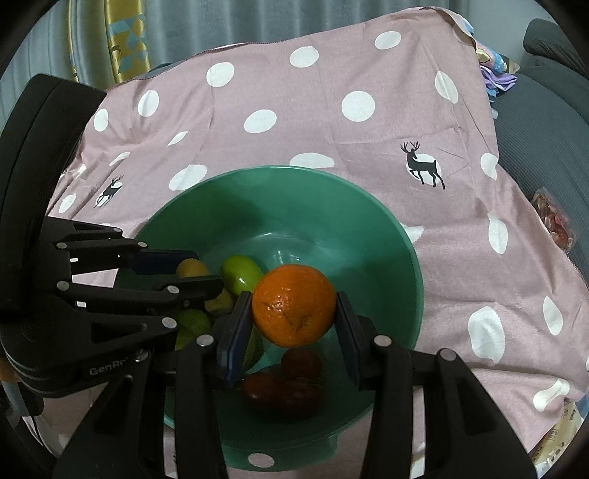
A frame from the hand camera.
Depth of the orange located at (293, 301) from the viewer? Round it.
0.10m.
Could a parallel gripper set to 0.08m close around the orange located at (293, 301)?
Yes.
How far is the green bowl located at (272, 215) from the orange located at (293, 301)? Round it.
0.13m.
